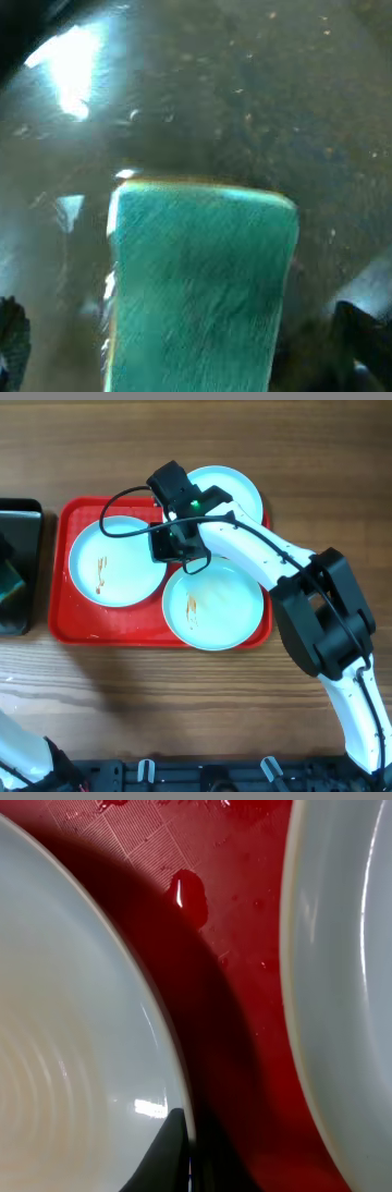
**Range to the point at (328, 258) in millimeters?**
It's about 142 millimetres away.

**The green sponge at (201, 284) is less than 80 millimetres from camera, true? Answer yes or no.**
no

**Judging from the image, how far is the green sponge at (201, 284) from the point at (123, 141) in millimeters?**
Around 57 millimetres.

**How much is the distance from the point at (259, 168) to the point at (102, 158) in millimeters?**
The distance is about 58 millimetres.

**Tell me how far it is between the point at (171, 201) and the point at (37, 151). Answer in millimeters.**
My estimate is 56 millimetres.

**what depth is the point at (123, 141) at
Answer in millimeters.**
That's 125 millimetres.

